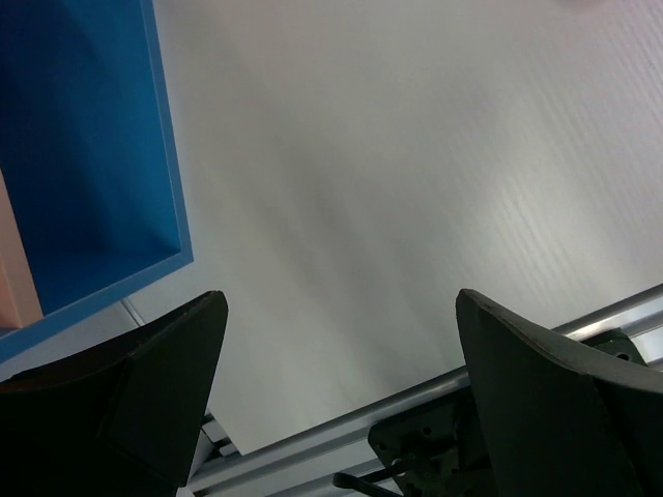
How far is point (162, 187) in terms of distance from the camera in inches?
11.84

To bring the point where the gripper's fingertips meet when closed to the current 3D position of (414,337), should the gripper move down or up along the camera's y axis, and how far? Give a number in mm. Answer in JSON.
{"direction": "down", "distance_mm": 45}

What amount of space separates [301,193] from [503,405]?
0.21 m

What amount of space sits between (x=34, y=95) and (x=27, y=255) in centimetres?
12.9

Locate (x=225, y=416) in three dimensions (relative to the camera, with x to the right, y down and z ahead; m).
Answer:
(-0.101, 0.152, 0.365)

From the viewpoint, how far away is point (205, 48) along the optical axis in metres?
0.27

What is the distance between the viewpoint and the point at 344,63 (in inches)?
10.00

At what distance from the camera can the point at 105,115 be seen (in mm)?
296

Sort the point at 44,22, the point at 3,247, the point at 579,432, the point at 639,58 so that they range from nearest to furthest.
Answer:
the point at 579,432
the point at 3,247
the point at 639,58
the point at 44,22

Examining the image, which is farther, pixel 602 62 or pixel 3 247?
pixel 602 62

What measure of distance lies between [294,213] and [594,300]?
0.676 feet

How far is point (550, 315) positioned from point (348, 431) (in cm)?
18.3

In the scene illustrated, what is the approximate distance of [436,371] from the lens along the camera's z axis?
298 millimetres

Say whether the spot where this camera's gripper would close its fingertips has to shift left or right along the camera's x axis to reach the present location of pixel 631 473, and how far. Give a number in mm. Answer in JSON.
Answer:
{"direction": "right", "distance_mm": 45}

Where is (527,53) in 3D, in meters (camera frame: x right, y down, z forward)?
(0.109, -0.111, 0.227)

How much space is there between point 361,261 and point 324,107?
4.23 inches

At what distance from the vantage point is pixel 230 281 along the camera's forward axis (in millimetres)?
322

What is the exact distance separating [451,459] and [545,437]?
25.6 cm

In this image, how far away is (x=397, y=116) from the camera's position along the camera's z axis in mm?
255

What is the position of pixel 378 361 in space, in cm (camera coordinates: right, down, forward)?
(3.2, 8.6, 30.8)

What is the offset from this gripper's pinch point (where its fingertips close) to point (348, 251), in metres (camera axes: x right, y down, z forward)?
(0.007, -0.018, 0.140)

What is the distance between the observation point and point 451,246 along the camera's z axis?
10.60 inches

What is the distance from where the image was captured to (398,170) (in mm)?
264

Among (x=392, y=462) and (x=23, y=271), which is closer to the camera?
(x=23, y=271)

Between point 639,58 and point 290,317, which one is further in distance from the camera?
point 290,317

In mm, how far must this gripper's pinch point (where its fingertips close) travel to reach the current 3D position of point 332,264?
146

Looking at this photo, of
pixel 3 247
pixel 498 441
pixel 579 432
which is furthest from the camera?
pixel 3 247
